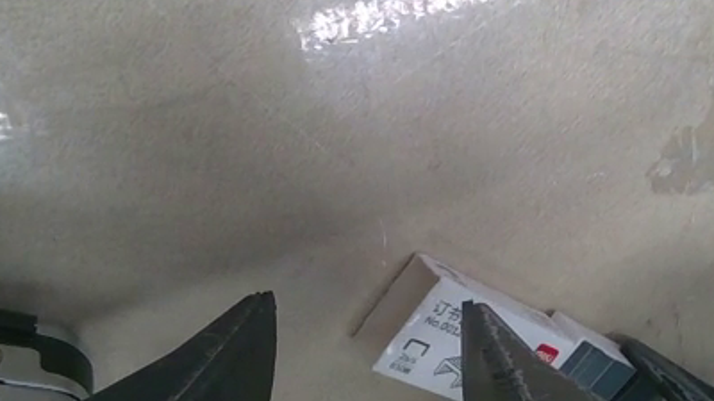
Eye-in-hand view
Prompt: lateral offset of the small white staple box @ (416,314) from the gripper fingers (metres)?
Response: 0.011 metres to the right

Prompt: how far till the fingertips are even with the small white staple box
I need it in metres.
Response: 0.015 metres

